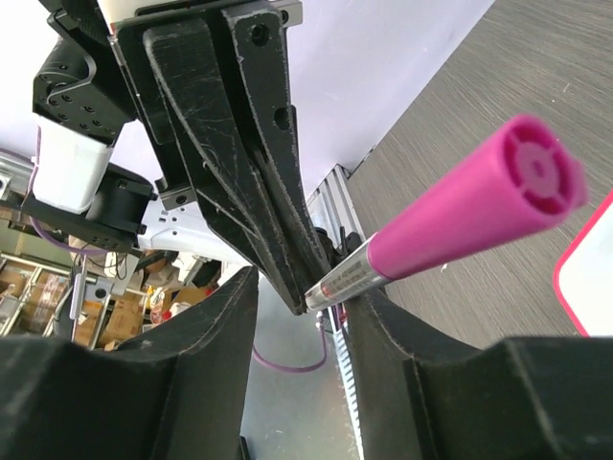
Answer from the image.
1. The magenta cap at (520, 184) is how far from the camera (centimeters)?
The magenta cap at (520, 184) appears at a camera distance of 4.2 cm.
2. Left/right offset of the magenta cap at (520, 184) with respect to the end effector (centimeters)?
The arm's lateral step to align the jaws with the magenta cap at (520, 184) is 2.7 cm to the right.
